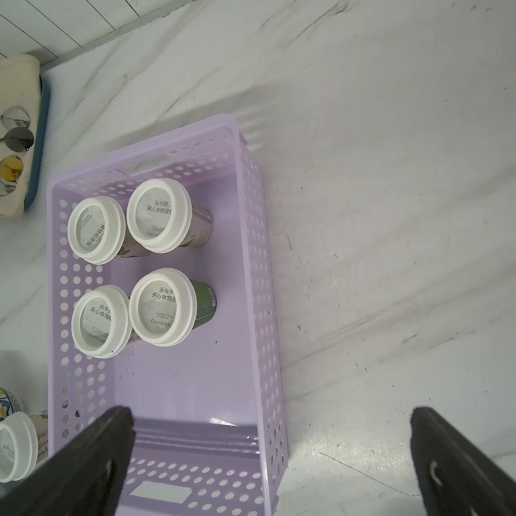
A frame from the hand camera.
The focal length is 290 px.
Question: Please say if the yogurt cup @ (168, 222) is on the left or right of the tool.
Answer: Left.

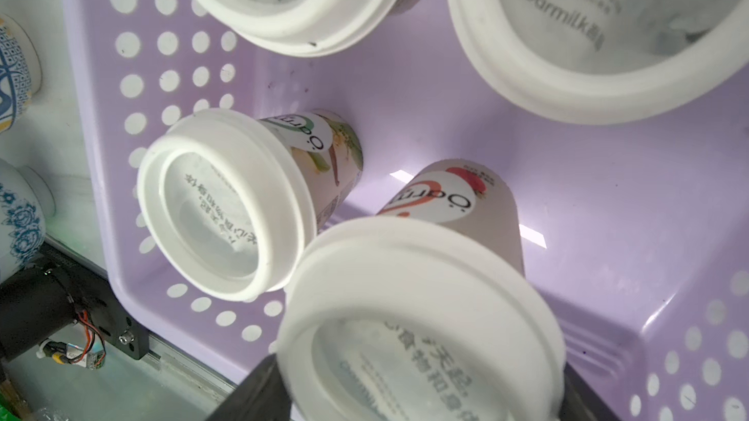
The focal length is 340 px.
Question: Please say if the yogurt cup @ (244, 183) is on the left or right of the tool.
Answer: Left.

